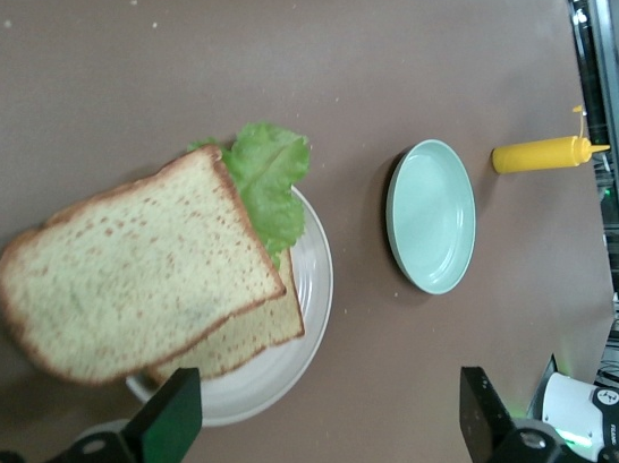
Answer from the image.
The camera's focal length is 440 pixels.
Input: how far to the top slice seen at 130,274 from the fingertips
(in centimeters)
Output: about 16.9cm
